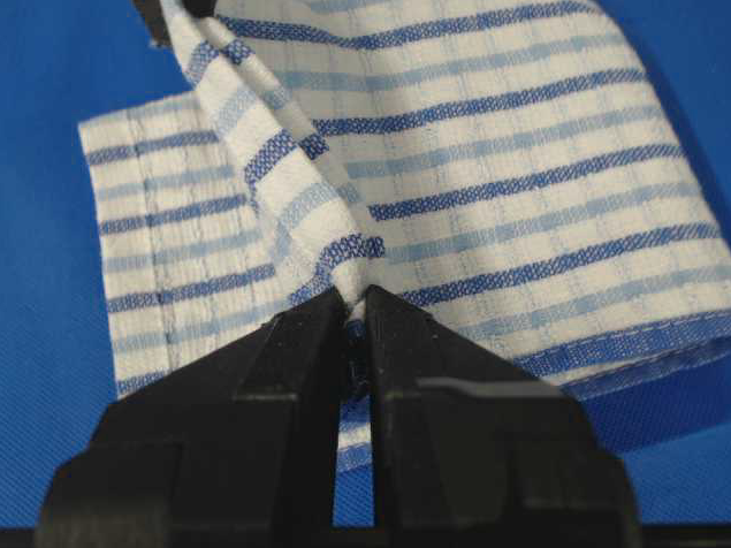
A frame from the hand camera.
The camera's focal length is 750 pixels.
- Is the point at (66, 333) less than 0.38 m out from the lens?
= yes
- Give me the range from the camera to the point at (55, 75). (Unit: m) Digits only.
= 0.275
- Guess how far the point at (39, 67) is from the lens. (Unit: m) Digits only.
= 0.277
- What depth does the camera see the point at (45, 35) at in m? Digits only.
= 0.282
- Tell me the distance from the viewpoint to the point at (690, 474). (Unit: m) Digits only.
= 0.205
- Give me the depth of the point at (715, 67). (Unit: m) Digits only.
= 0.249
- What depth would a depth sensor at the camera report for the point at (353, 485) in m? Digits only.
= 0.214
